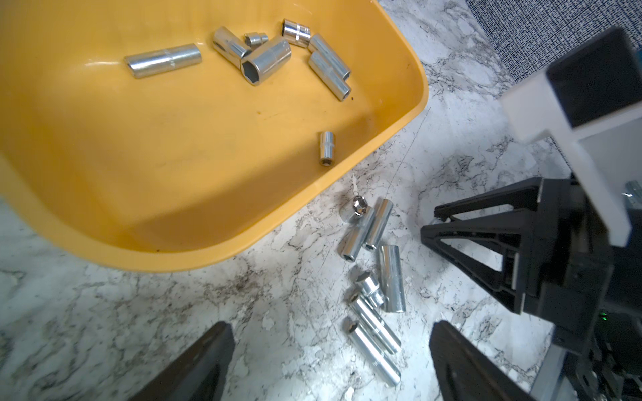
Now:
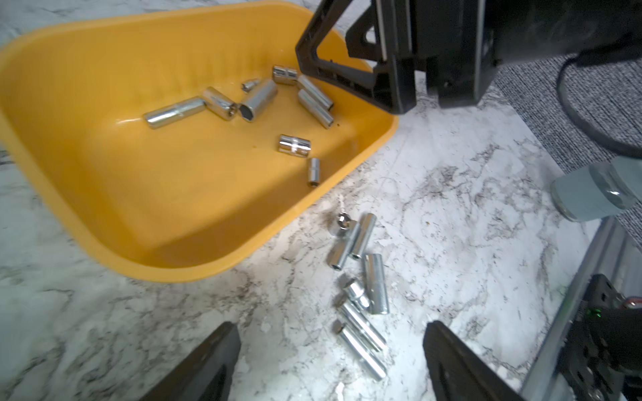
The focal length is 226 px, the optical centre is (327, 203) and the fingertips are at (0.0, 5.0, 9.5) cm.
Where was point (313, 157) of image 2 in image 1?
[325, 130]
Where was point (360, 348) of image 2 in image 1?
[374, 349]
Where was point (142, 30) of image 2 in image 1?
out of view
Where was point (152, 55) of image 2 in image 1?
out of view
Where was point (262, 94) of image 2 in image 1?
[271, 52]
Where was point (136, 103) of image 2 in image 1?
[115, 42]
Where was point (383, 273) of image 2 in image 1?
[399, 267]
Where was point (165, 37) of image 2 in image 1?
out of view
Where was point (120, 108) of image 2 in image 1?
[95, 46]
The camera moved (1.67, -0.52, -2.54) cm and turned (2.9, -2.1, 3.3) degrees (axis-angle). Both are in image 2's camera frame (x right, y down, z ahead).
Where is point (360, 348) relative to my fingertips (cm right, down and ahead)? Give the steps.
Same point in image 1: (374, 349)
Lens distortion: small
Corrected for the turn = (374, 349) rotated by (-2.9, 2.1, -3.3) degrees = (394, 364)
Parallax in x = 394 − 360 = 34 px
Pixels from centre = 394 − 327 = 67 px
Depth = (focal length × move right − pixels from centre × move ahead) / parallax = (226 × 1.67 − 67 × (-2.54)) / 34 = (377.42 − (-170.18)) / 34 = 547.6 / 34 = 16.1 cm
Right of the camera ≈ 2.3 cm
Down from the camera ≈ 9.7 cm
From the fingertips = (right, down, depth) − fingertips = (2.3, 9.7, 16.1) − (0.0, 5.0, 9.5) = (2.3, 4.7, 6.6) cm
Between the fingers? no
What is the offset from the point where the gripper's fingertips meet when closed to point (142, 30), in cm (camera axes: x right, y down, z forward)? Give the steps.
Same point in image 1: out of view, so can't triangulate
Estimated depth ≈ 14.5 cm
Right of the camera ≈ -11.9 cm
Down from the camera ≈ -10.5 cm
From the fingertips = (right, down, depth) − fingertips = (-11.9, -10.5, 14.5) − (0.0, 5.0, 9.5) = (-11.9, -15.5, 5.0) cm
Between the fingers? no
